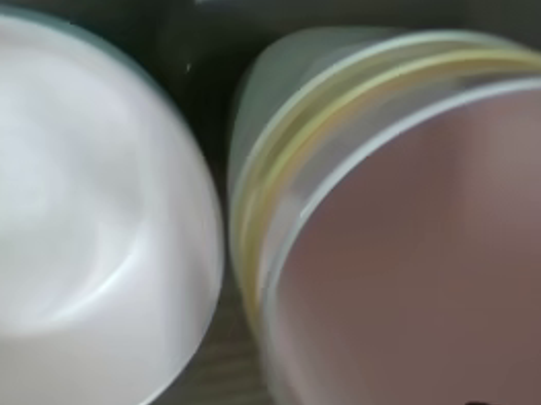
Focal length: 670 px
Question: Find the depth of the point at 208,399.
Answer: 10.6 in

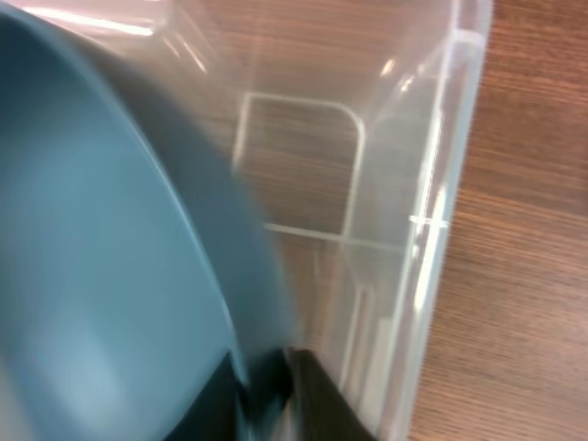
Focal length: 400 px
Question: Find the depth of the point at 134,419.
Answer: 6.0 in

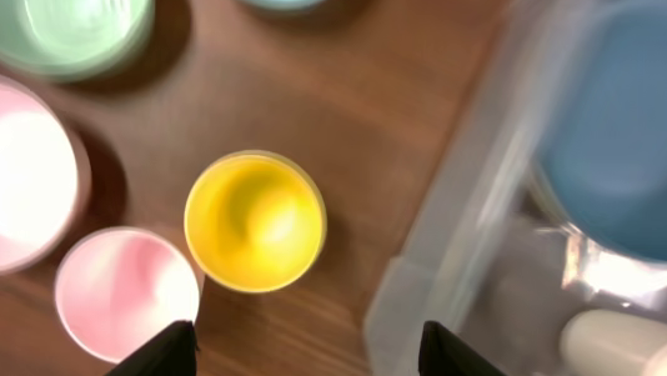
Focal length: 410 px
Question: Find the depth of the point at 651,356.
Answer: 9.8 in

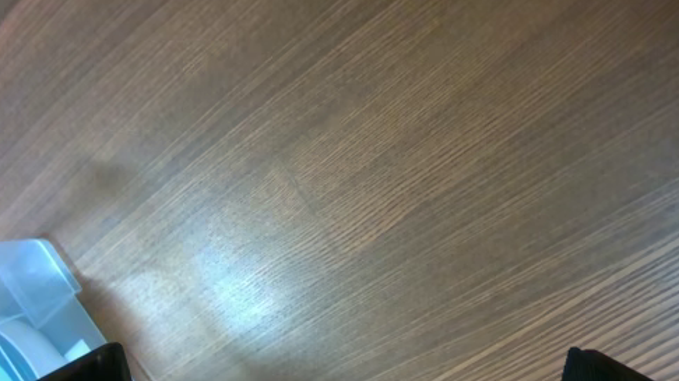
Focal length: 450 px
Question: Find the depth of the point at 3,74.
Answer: 18.3 in

